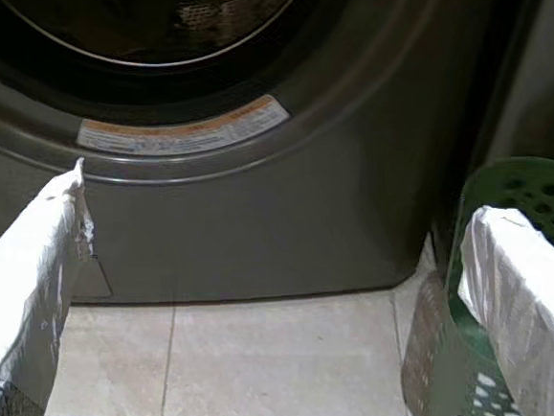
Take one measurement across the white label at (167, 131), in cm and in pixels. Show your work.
Actual size: about 24.8 cm
Endpoints: (80, 144), (290, 115)
Apparent size = sqrt((290 - 80)^2 + (144 - 115)^2) = 212 px
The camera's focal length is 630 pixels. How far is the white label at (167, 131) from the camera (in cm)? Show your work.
Distance = focal length * actual size / apparent size = 630 * 24.8 / 212 = 73.7 cm
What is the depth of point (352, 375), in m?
0.890
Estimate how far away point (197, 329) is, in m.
0.960
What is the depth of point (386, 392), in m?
0.871
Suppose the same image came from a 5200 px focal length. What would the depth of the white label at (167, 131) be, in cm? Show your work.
Distance = focal length * actual size / apparent size = 5200 * 24.8 / 212 = 608.3 cm
